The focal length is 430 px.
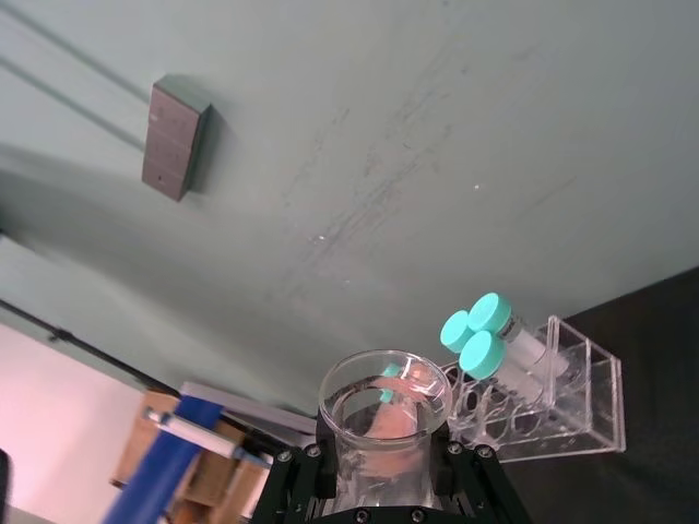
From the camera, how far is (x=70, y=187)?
1093 millimetres

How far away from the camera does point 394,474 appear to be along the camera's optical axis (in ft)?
0.429

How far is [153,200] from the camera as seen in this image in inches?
40.39

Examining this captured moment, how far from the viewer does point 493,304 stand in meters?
0.323

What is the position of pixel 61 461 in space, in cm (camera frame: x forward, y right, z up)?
(138.2, -93.0, -64.6)

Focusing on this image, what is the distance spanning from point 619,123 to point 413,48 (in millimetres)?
277

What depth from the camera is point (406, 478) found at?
0.131 meters

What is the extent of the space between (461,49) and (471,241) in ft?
1.095

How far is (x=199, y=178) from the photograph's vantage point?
913 millimetres

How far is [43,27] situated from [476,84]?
2.398 ft

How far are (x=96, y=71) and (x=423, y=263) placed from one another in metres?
0.695

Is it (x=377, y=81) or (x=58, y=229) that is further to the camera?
(x=58, y=229)

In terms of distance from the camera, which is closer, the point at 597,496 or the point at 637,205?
the point at 597,496

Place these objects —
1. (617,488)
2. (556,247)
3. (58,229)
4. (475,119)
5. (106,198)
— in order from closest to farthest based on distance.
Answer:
(617,488)
(475,119)
(556,247)
(106,198)
(58,229)

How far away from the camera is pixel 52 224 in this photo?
128.5cm

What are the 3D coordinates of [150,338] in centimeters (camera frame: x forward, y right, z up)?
(180.9, -83.7, -32.3)

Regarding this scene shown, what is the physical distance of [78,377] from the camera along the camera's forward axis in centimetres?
148.4

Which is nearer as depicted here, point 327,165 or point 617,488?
point 617,488

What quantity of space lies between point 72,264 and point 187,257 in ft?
1.950

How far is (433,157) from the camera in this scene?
0.669 metres

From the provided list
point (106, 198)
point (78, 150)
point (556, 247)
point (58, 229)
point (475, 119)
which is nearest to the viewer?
point (475, 119)

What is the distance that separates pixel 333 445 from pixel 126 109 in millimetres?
851

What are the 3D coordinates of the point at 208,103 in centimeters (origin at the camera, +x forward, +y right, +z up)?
(74.2, -24.3, 27.7)
